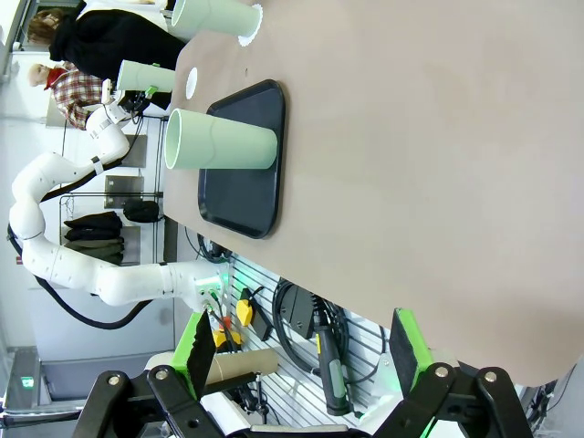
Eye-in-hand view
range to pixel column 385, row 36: 325 millimetres.
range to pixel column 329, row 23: 399 millimetres.
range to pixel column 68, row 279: 781 millimetres.
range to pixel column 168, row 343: 4471 millimetres.
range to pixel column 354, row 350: 582 millimetres.
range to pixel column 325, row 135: 415 millimetres.
